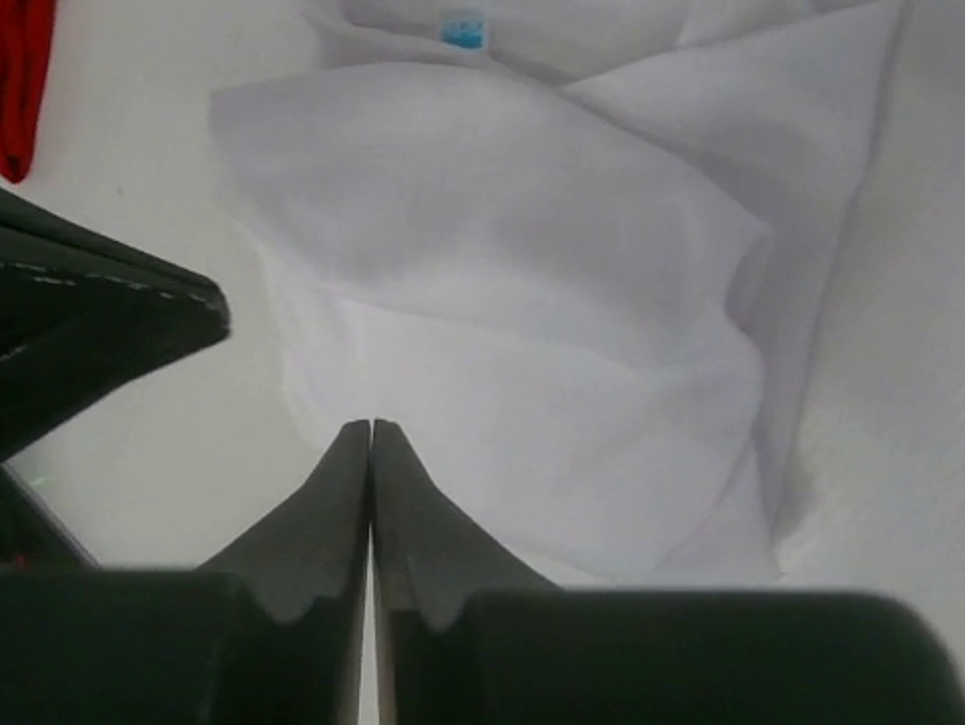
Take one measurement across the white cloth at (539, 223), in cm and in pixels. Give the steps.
Real size ≈ 21.4 cm
Endpoints: (223, 149), (821, 289)
Size in pixels = sqrt((821 - 223)^2 + (289 - 149)^2) = 614 px
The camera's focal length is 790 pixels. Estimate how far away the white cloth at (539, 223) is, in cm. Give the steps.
Depth = focal length * real size / size in pixels = 790 * 21.4 / 614 = 27.5 cm
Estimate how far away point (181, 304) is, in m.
0.18
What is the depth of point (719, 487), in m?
0.25
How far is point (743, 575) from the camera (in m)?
0.29
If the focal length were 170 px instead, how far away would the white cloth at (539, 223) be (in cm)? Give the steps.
Depth = focal length * real size / size in pixels = 170 * 21.4 / 614 = 5.9 cm
